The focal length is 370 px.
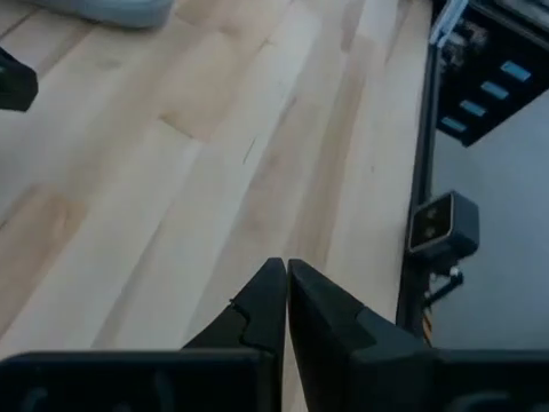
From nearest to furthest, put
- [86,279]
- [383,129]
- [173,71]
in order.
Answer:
[86,279] → [173,71] → [383,129]

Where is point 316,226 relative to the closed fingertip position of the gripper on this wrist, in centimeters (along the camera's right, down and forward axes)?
(2.9, -0.4, 18.6)

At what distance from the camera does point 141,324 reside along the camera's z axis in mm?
217

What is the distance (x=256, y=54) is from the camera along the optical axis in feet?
1.201

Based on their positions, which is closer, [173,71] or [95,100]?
[95,100]

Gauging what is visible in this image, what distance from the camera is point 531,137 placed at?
6.713 ft

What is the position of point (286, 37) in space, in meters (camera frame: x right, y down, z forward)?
(0.012, -0.179, 0.395)

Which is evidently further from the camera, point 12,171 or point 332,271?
point 332,271

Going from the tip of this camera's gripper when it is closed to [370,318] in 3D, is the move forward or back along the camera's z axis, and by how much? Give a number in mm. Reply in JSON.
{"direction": "back", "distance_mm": 40}

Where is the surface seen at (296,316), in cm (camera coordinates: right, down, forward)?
(0.5, 2.6, 8.9)

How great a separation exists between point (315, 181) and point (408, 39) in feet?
0.939

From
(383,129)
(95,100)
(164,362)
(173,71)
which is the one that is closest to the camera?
(164,362)

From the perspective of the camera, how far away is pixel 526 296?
4.886 ft

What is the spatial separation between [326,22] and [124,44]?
9.33 inches

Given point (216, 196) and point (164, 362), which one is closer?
point (164, 362)

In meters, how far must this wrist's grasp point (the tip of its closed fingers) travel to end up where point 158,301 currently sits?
0.145

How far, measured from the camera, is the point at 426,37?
49.9cm

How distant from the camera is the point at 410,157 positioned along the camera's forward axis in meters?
0.375

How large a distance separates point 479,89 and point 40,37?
0.616 m

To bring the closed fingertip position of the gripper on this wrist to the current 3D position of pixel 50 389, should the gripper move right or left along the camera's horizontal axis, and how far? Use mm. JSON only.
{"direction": "left", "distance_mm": 25}

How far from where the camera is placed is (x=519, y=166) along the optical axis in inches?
74.09

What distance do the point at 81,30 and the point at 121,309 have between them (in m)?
0.238

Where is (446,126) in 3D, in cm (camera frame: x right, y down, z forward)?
(30.7, -14.2, 68.0)

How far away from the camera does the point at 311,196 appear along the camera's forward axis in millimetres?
309

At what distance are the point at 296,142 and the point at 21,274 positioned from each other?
0.229m

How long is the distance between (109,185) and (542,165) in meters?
2.268

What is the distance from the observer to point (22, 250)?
0.691ft
